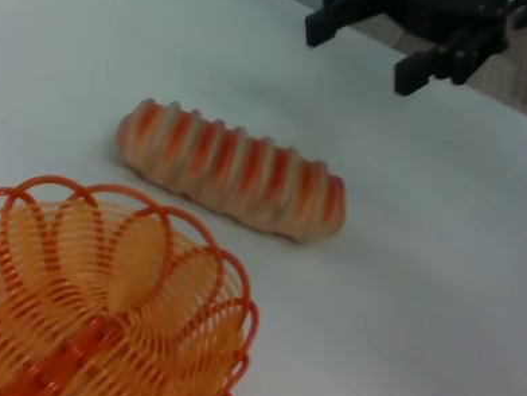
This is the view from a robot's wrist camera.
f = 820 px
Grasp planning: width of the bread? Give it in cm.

About 5.1 cm.

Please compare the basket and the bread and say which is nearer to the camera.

Pretty sure it's the basket.

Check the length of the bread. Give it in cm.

Around 14.2 cm, longest side.

